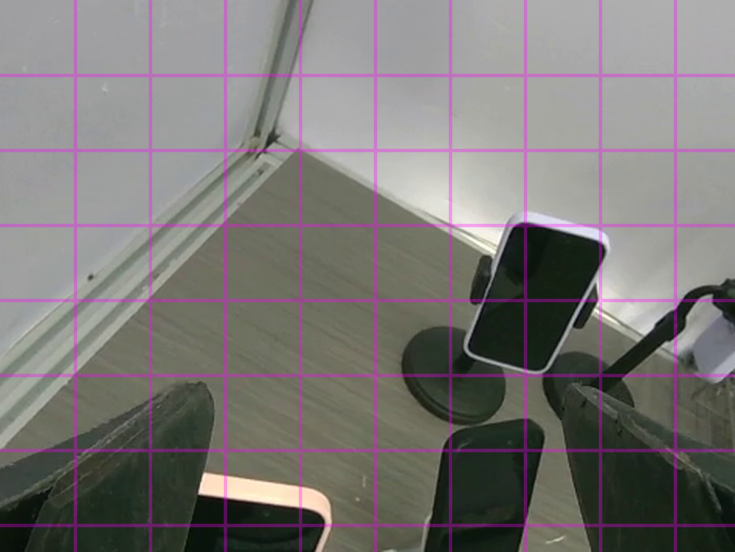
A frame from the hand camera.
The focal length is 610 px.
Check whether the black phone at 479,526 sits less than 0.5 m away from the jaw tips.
Yes.

